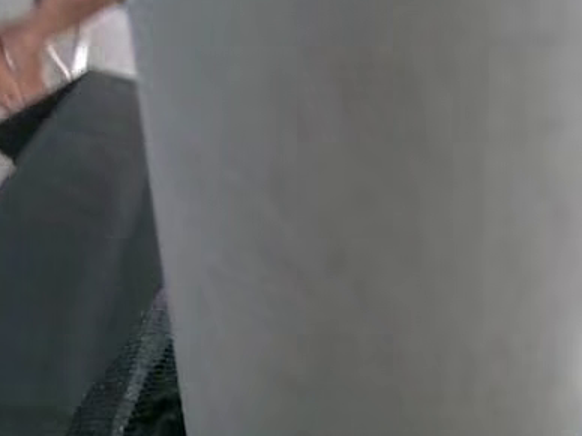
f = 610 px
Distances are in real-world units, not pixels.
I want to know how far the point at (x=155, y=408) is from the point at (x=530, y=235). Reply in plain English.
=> The direct distance between the point at (x=155, y=408) and the point at (x=530, y=235) works out to 0.040 metres.
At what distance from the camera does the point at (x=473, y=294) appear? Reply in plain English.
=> The point at (x=473, y=294) has a depth from the camera of 0.053 metres.
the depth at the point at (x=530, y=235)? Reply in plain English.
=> The image puts the point at (x=530, y=235) at a depth of 0.054 metres.
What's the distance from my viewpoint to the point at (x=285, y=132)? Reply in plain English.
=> The point at (x=285, y=132) sits 0.051 metres from the camera.
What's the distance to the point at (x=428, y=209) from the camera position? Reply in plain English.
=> The range from the camera to the point at (x=428, y=209) is 0.051 metres.
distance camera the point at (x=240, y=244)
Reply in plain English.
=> Looking through the camera, the point at (x=240, y=244) is about 0.055 metres away.
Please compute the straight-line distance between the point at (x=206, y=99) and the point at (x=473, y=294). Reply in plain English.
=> The real-world distance between the point at (x=206, y=99) and the point at (x=473, y=294) is approximately 0.029 metres.
